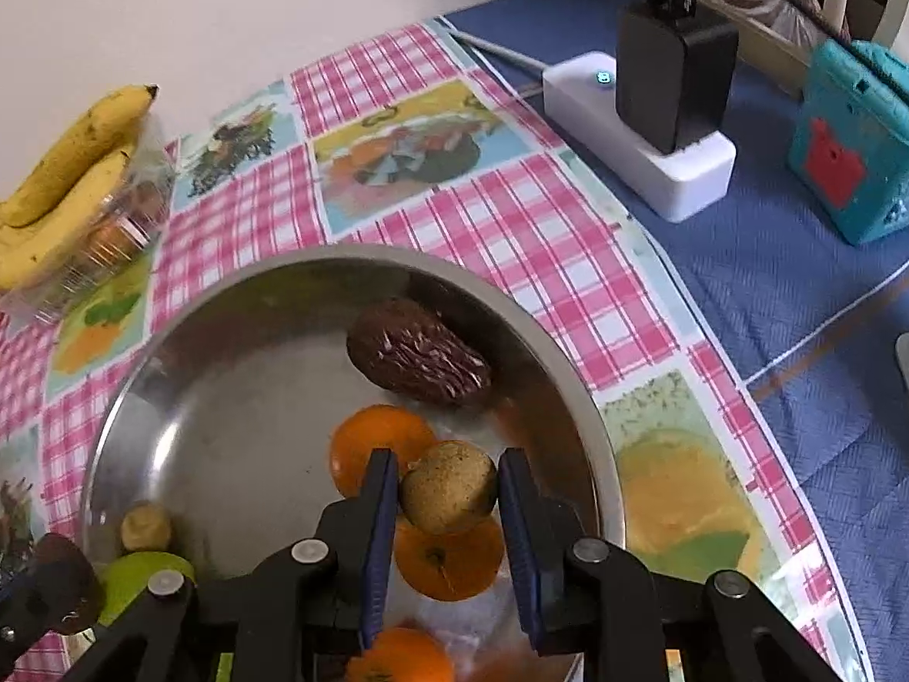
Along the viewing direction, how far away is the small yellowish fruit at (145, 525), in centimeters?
~17.4 cm

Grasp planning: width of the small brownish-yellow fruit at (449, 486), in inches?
~0.9 in

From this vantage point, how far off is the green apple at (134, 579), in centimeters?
~14.6 cm

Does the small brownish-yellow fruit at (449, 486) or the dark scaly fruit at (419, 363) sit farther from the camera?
the dark scaly fruit

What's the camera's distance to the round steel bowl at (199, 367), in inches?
~8.3 in

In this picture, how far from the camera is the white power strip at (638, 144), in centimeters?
~19.9 cm

